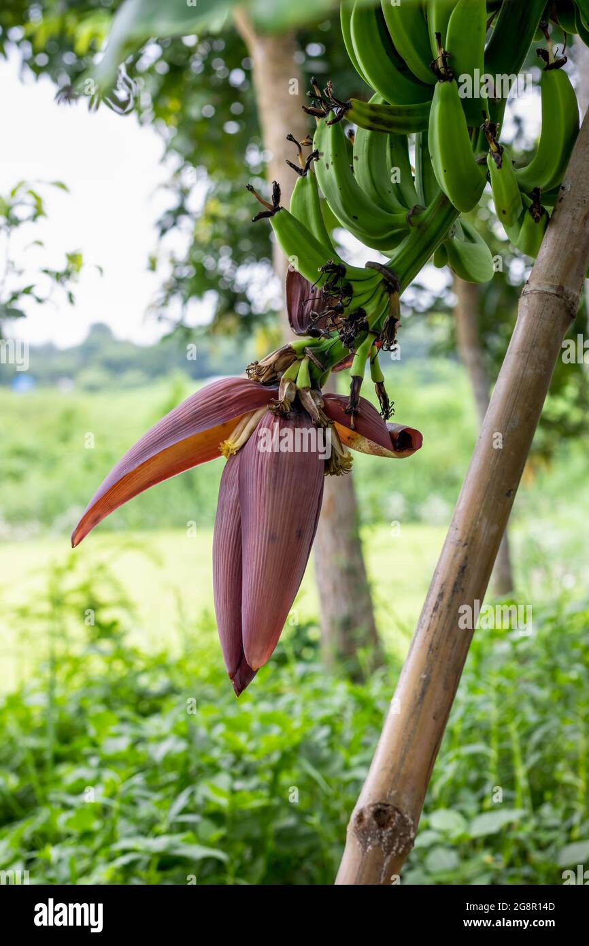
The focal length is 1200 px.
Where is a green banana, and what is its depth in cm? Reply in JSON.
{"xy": [353, 194], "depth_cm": 94.0}
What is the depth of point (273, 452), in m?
0.763
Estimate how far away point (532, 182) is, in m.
0.949
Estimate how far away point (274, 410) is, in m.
0.781
